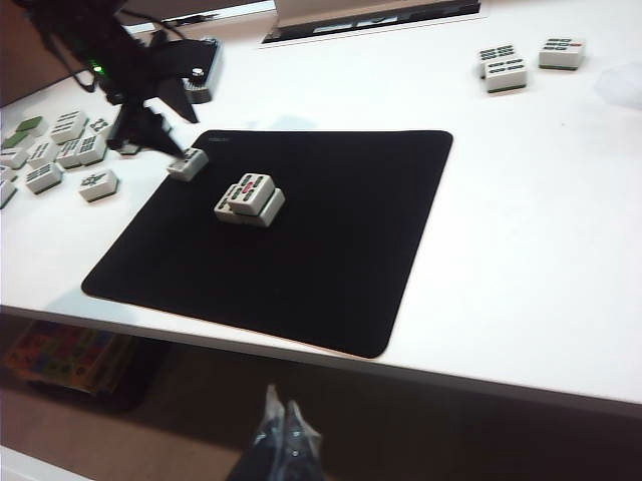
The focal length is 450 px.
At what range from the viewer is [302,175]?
538 mm

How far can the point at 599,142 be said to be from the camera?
0.447 meters

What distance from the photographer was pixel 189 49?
46.0 centimetres

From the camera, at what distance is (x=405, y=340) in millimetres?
367

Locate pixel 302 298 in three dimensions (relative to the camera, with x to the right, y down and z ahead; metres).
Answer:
(-0.022, 0.055, 0.419)

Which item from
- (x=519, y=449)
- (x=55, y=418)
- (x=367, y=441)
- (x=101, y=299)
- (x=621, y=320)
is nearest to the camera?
(x=621, y=320)

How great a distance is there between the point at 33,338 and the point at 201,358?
466 mm

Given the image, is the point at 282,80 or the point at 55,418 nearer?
the point at 282,80

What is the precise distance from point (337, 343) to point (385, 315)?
0.047 metres

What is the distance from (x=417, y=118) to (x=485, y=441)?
2.587 feet

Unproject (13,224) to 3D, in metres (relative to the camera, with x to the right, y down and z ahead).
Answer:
(-0.444, -0.020, 0.649)

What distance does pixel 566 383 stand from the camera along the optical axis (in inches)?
12.36

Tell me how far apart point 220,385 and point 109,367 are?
0.956 ft

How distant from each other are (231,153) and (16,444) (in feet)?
4.161

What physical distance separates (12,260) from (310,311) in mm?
434

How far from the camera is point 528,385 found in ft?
1.050

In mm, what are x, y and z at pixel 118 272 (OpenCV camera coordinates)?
(-234, 37, 515)

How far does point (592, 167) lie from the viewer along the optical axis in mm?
429

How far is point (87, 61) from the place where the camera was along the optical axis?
443 millimetres

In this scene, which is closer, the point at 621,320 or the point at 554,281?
the point at 621,320

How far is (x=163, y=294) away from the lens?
0.474 metres

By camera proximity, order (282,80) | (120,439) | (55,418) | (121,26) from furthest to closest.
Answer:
1. (55,418)
2. (120,439)
3. (282,80)
4. (121,26)

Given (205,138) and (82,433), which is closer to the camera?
(205,138)
